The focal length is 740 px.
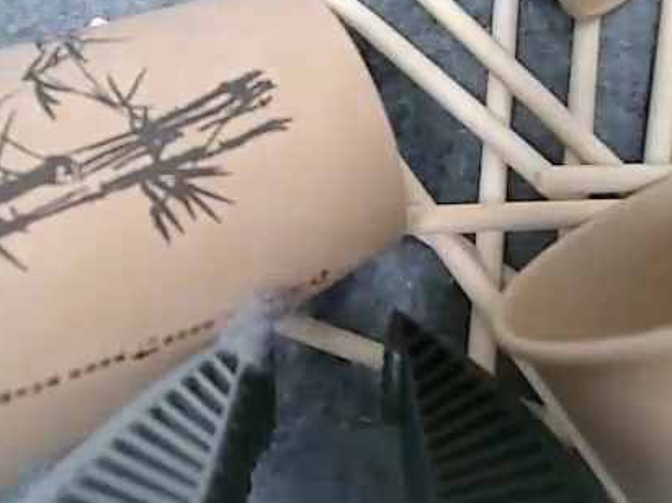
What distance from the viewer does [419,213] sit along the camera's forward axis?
0.16m

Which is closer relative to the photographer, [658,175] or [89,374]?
[89,374]

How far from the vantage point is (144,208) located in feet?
0.34

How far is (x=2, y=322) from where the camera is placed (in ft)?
0.32

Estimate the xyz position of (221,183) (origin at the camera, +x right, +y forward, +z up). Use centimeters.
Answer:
(-1.7, 10.7, 1.0)

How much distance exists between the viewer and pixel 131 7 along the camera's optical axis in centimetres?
17.8

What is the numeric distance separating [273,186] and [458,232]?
0.203 ft

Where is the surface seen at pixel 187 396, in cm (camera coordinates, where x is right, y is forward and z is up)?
(-2.1, 10.4, -2.0)

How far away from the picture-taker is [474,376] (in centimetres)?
11.3

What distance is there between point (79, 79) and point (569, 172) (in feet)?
0.34

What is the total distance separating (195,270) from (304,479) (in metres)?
0.06

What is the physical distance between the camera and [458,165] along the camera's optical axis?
0.17 m

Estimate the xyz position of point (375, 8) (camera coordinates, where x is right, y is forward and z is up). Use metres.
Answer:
(0.009, 0.177, 0.059)

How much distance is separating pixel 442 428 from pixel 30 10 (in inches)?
5.65

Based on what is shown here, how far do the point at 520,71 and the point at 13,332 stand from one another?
0.12 metres

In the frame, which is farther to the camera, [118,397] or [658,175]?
[658,175]

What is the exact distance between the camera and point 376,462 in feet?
0.49

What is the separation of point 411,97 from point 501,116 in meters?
0.02

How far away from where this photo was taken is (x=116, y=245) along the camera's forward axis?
0.335 ft

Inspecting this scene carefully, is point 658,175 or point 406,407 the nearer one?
point 406,407

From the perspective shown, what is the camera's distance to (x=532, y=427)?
0.10m
